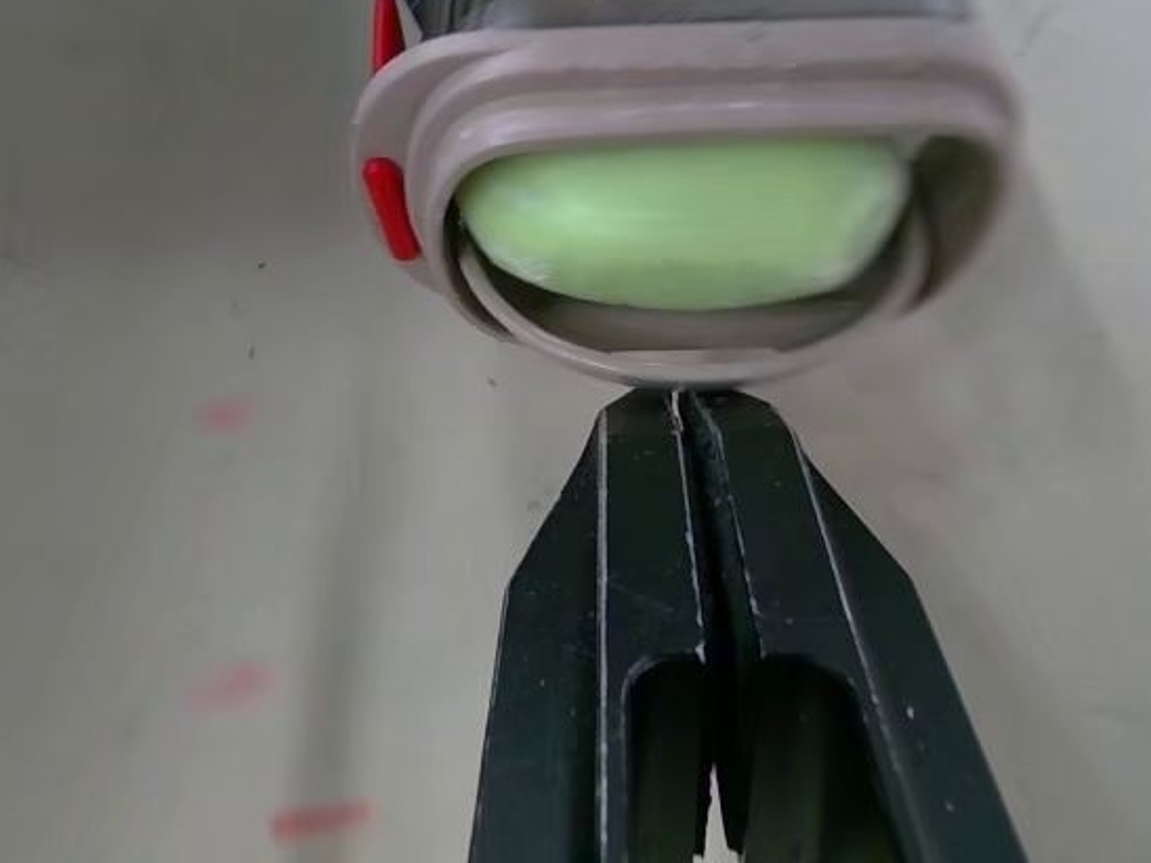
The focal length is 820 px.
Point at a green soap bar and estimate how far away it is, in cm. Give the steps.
Position in the image: (742, 221)
Edges: (471, 236), (896, 216)
Size in pixels = sqrt((896 - 471)**2 + (236 - 216)**2) = 425 px
Real size ~ 3.9 cm
Depth = focal length * real size / size in pixels = 820 * 3.9 / 425 = 7.5 cm
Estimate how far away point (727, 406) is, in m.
0.09
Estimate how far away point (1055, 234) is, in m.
0.14
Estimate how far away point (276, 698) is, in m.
0.10
